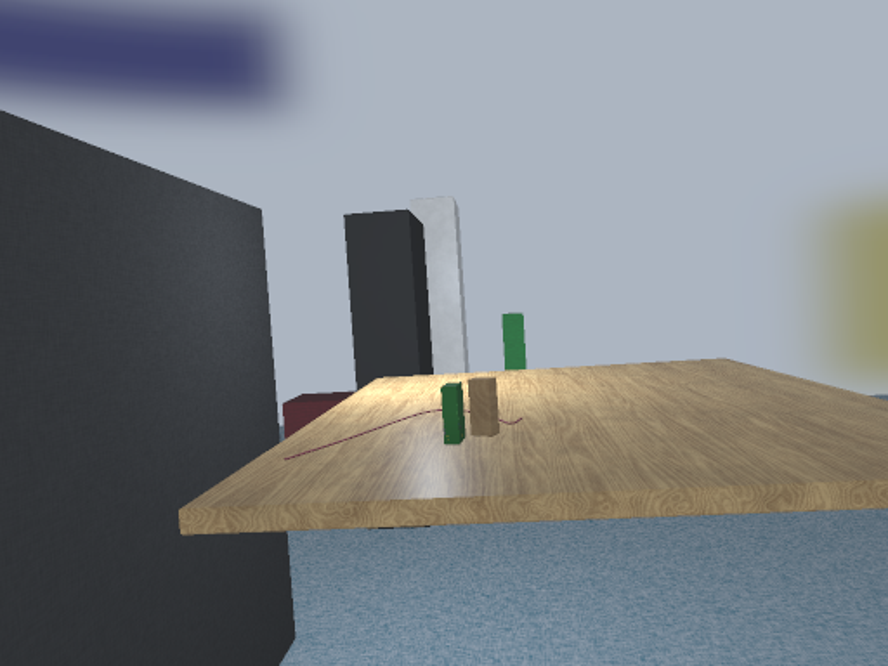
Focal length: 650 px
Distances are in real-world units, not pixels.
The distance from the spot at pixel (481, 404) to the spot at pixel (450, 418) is 6.8 cm.
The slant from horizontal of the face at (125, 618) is 90 deg.
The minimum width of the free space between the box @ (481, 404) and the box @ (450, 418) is 1.3 cm.
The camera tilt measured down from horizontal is 3 deg.
